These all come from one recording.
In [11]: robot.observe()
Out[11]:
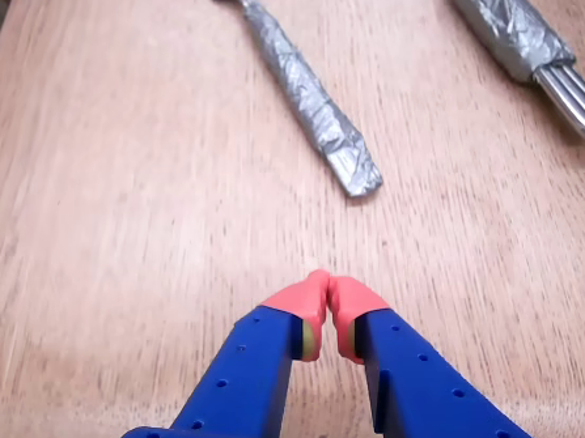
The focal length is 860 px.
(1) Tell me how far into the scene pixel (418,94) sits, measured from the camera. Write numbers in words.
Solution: Twenty-four centimetres.
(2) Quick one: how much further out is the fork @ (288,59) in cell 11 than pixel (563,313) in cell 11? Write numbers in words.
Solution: Five centimetres.
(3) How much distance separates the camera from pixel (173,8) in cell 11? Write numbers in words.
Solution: Twenty-seven centimetres.
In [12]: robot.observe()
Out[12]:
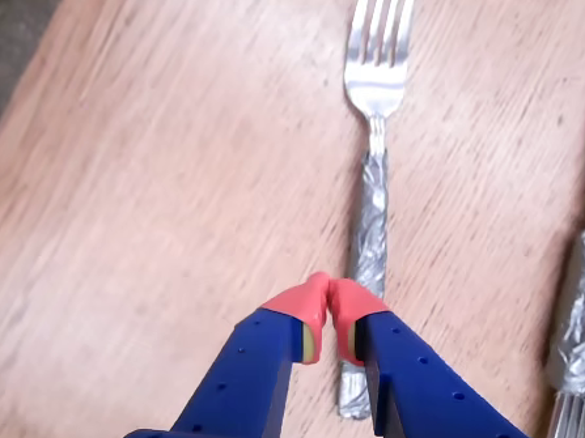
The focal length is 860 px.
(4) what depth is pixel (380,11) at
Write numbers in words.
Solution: Thirty centimetres.
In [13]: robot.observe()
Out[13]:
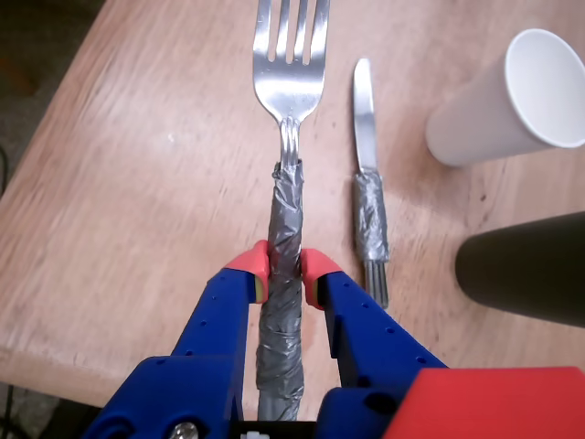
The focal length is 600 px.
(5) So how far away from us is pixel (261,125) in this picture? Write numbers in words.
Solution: Thirty-five centimetres.
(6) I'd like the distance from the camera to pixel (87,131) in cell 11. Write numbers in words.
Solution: Twenty-three centimetres.
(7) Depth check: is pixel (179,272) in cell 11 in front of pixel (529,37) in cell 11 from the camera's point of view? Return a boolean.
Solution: True
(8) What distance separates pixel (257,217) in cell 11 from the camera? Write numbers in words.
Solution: Twenty-one centimetres.
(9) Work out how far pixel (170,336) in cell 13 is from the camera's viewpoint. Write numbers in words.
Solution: Thirty-one centimetres.
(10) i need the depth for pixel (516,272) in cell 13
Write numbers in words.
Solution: Thirty-one centimetres.
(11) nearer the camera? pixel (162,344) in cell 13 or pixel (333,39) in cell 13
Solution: Pixel (162,344) in cell 13.
